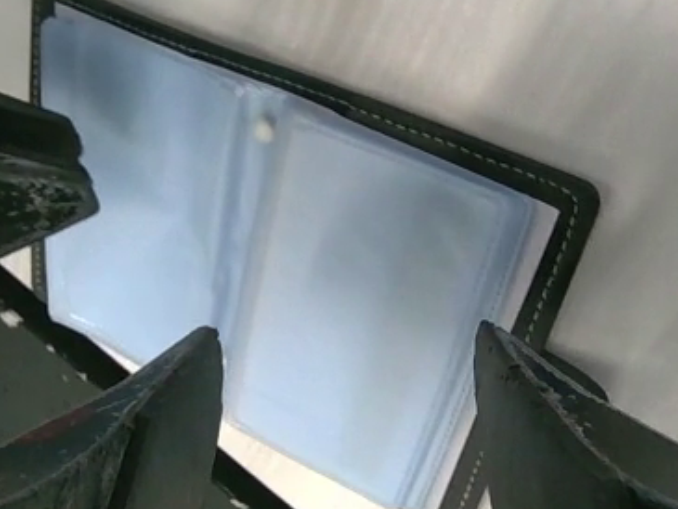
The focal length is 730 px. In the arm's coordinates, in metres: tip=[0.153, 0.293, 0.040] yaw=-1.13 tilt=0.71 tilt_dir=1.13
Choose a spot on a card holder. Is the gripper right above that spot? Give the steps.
Card holder: at (286, 212)
Spot straight below the gripper: (401, 297)
Gap right in the picture: about -0.031 m
Gap up in the picture: about 0.017 m
Picture right, in the arm's axes = (cos(yaw), sin(yaw)) = (cos(-1.13), sin(-1.13)) = (0.427, -0.904)
Picture up, in the arm's axes = (-sin(yaw), cos(yaw)) = (0.904, 0.427)
Move = gap right * picture right + gap up * picture up = -0.031 * (0.427, -0.904) + 0.017 * (0.904, 0.427) = (0.002, 0.035) m
New position = tip + move = (0.153, 0.293) + (0.002, 0.035) = (0.155, 0.328) m
Distance to move = sqrt(0.002^2 + 0.035^2) = 0.035 m
Lined up (within 0.02 m)? 0.035 >= 0.02, so no
